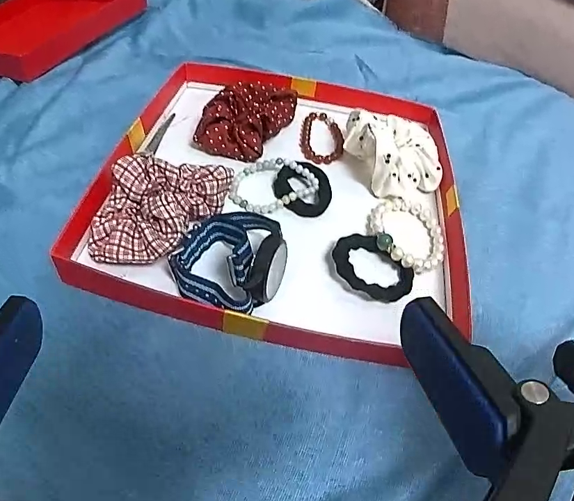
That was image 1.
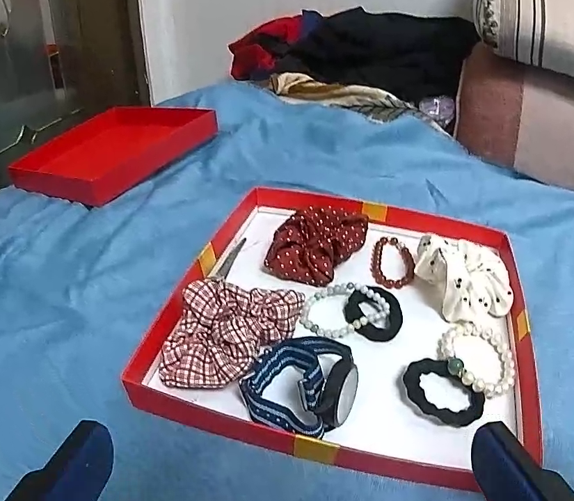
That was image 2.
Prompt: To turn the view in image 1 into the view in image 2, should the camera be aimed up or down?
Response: up

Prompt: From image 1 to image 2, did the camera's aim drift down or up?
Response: up

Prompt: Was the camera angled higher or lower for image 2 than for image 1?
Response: higher

